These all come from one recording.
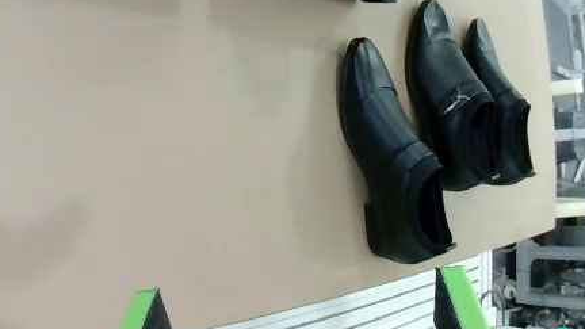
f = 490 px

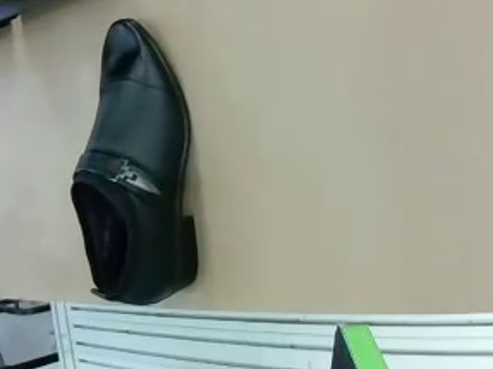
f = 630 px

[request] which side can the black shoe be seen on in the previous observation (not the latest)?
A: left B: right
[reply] B: right
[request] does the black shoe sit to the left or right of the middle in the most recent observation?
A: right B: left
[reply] B: left
